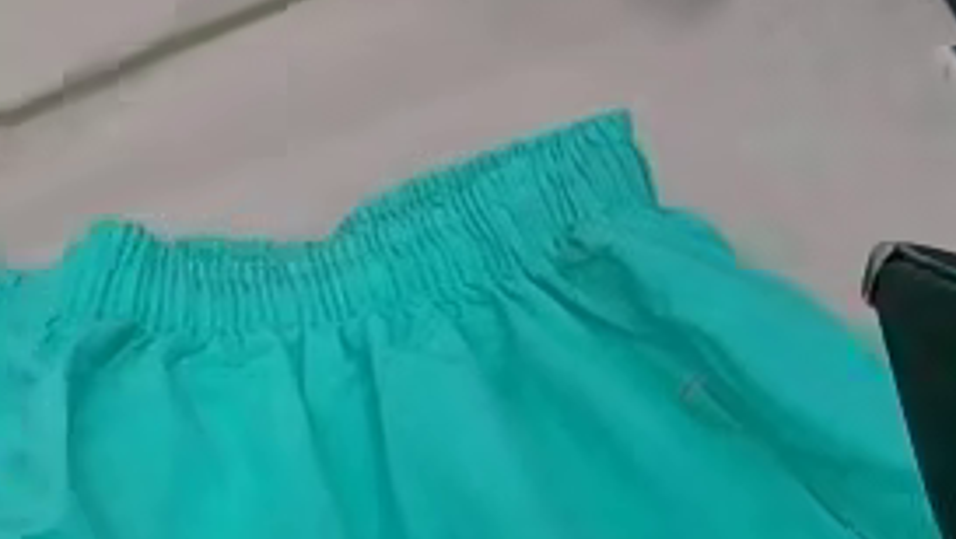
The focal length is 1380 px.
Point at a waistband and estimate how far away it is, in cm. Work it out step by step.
Pixel: (485, 222)
Edges: (61, 311), (649, 182)
Span in the image = sqrt((649 - 61)^2 + (311 - 182)^2) = 602 px
Real span: about 14.0 cm
Distance = focal length * real span / span in the image = 1380 * 14.0 / 602 = 32.1 cm
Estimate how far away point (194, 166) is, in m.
0.388
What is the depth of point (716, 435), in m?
0.288
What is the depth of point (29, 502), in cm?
27.9
